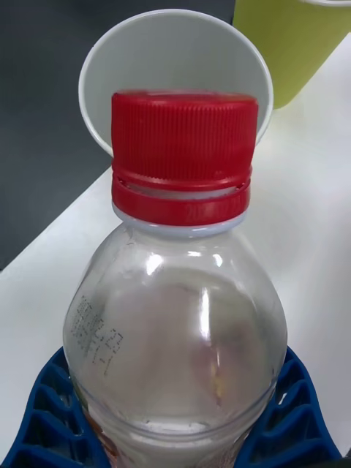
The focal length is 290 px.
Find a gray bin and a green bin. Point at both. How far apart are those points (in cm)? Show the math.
Gray bin: at (175, 65), depth ≈ 38.8 cm
Green bin: at (288, 44), depth ≈ 40.8 cm
Offset in the image plane ≈ 16.7 cm
Depth offset = 40.8 - 38.8 = 2.0 cm
Total distance = √(offset in the image plane² + depth offset²) = √(16.7² + 2.0²) = 16.8 cm
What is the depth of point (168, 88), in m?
0.423
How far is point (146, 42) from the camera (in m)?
0.349
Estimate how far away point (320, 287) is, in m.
0.495
